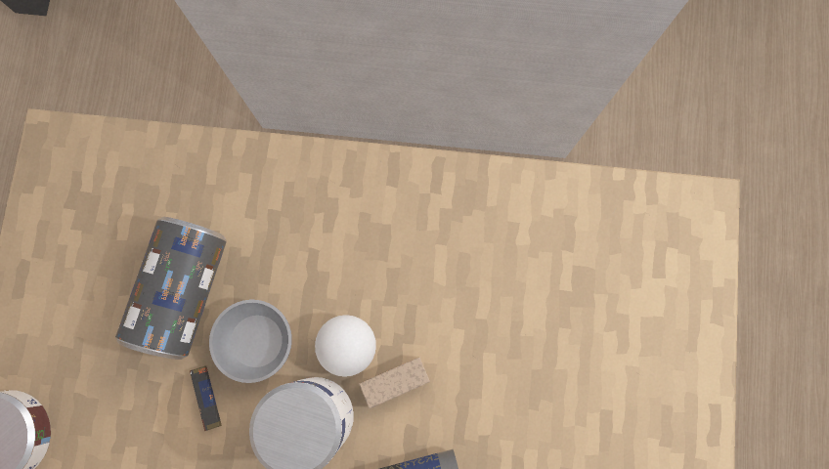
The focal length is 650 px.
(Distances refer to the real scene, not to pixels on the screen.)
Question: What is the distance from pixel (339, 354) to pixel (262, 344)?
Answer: 9.8 cm

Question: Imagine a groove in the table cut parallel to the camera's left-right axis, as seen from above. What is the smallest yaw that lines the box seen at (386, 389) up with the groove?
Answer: 23°

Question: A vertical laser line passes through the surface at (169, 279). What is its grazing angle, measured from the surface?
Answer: 77°

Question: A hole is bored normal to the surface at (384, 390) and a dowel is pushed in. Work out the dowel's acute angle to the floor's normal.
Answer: 0°

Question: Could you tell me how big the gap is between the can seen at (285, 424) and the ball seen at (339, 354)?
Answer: 0.8 cm

